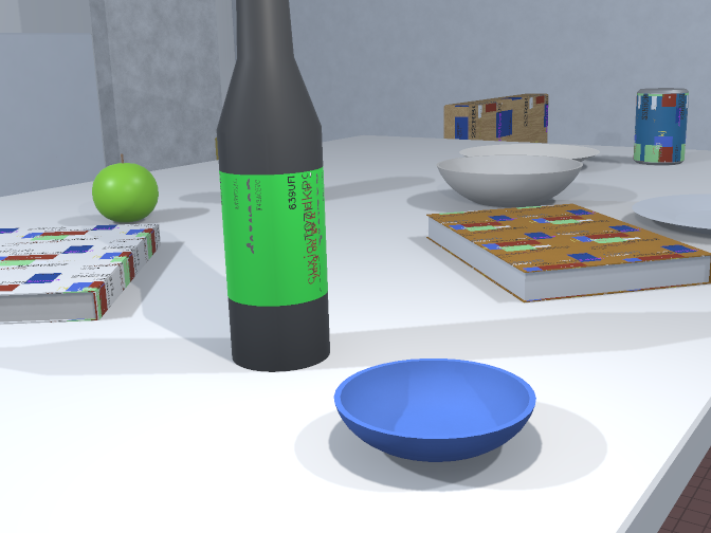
i need the depth for the bowl at <435, 407>
Answer:
42.6 cm.
does the can at <660, 126> sit further than 190 cm away from the lens
Answer:
Nope.
What's the front-to-back distance from the spot at <694, 249> to the spot at <107, 191>, relative to the camera?
Answer:
25.1 cm.
How far into the scene is the spot at <131, 186>, counting from the camera?
Answer:
90.6 cm.
between the book at <26, 276> and the spot at <660, 113> which is further from camera
Answer:
The spot at <660, 113>.
Could you estimate how far the spot at <561, 173> is from the camera?
Answer:
92.4 cm.
What's the range from the camera to the spot at <525, 275>?
Answer:
60.6 cm.
